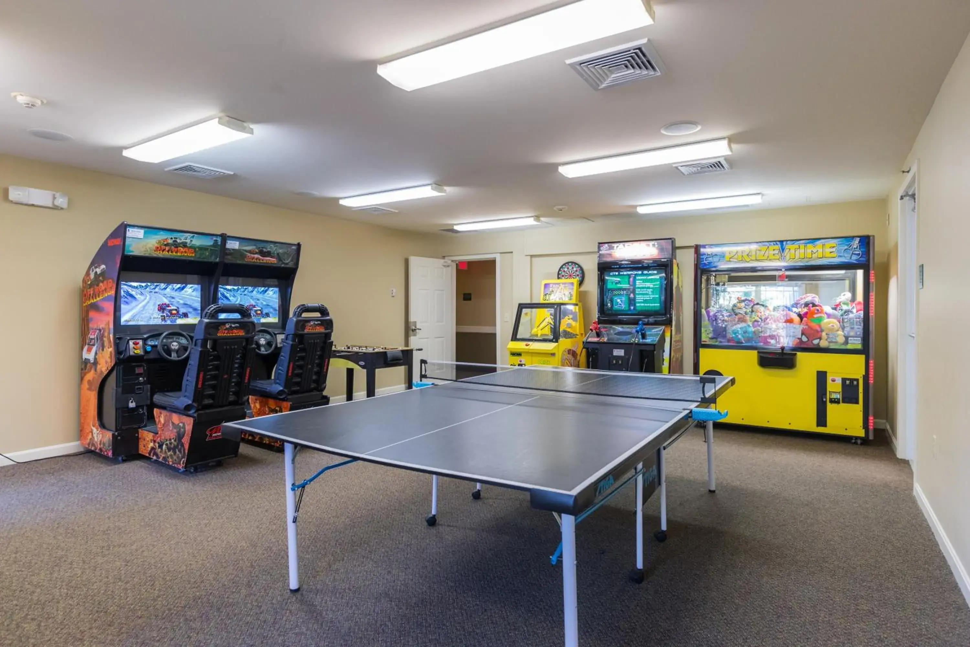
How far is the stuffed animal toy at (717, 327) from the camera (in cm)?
571.1
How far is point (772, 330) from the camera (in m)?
5.449
